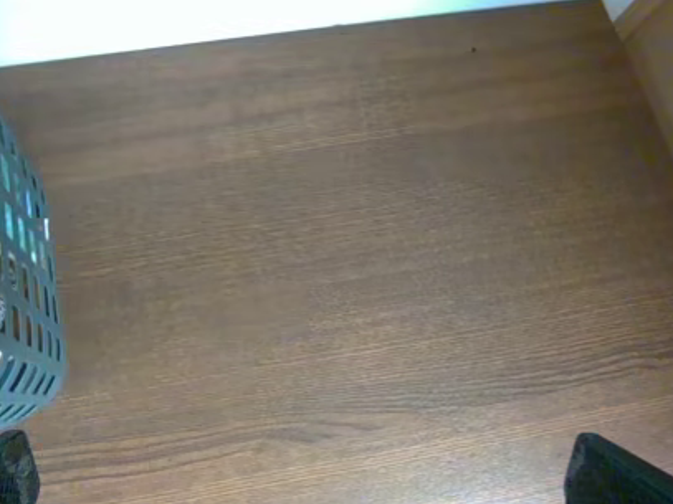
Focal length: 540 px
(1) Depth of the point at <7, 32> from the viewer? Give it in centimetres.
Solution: 49.9 cm, roughly.
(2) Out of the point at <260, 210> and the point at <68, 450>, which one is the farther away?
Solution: Looks like the point at <260, 210>.
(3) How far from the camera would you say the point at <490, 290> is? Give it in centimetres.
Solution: Looks like 51.0 cm.
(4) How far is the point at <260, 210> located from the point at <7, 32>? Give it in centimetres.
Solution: ~29.9 cm
